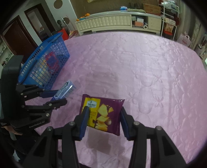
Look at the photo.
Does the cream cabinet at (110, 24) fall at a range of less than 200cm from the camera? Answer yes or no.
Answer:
Yes.
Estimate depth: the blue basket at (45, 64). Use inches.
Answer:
8.0in.
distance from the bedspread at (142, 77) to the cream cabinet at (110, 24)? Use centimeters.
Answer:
147.4cm.
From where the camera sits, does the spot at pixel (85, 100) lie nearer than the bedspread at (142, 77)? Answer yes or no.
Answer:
Yes.
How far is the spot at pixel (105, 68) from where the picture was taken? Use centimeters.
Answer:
24.0cm.
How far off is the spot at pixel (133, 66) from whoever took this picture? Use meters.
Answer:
0.224m.
